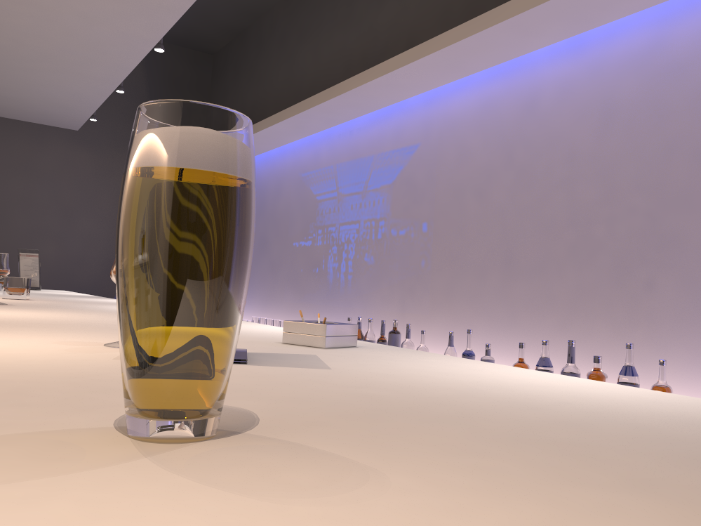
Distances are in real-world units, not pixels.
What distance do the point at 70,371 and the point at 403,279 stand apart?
3.29 meters

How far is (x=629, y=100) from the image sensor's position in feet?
8.98

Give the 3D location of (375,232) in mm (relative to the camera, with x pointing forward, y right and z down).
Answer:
(4308, 170, -209)

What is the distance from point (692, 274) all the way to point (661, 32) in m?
1.04

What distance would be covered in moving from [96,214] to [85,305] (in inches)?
174

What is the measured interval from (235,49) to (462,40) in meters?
4.53

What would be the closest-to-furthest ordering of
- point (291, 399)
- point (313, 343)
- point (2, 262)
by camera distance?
1. point (291, 399)
2. point (313, 343)
3. point (2, 262)

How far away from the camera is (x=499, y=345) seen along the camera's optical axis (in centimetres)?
326

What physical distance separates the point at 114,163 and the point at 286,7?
8.56ft

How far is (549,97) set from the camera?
10.2 feet

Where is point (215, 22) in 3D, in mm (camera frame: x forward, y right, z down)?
(6566, -1430, -2541)

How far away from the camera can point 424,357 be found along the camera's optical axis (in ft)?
4.11

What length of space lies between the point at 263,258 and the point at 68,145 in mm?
2624

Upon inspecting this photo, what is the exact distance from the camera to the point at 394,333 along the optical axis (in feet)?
11.7

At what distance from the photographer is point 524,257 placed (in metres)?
3.17

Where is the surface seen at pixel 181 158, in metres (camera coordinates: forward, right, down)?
(0.45, -0.12, -0.07)

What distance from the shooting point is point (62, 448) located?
16.7 inches

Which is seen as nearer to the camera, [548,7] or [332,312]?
[548,7]

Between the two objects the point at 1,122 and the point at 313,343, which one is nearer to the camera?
the point at 313,343

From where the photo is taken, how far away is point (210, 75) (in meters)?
7.48

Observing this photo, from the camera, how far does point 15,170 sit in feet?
20.8

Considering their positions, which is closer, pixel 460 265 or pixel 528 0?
pixel 528 0

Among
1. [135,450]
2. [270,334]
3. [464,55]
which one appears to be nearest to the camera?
[135,450]
